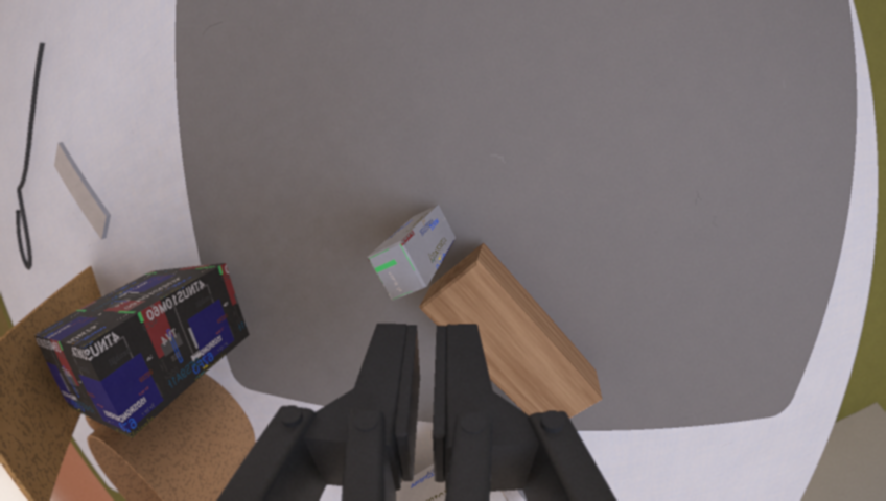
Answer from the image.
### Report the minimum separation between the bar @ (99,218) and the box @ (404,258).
About 24.6 centimetres.

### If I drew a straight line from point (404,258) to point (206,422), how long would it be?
About 21.3 centimetres.

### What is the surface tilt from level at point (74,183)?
About 1 degree.

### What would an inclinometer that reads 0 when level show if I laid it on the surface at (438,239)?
About 90 degrees.

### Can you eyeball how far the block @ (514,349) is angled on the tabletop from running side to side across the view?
About 46 degrees.

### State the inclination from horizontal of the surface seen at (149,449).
About 88 degrees.

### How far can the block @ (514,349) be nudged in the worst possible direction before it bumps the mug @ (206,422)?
About 18.7 centimetres.

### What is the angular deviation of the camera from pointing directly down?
About 22 degrees.

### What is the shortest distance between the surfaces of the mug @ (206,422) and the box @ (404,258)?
About 19.6 centimetres.

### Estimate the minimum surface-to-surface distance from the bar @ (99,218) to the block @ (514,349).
About 25.6 centimetres.

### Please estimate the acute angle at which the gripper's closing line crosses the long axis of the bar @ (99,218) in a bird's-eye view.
About 40 degrees.

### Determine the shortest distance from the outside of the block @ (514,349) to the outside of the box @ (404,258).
About 0.9 centimetres.

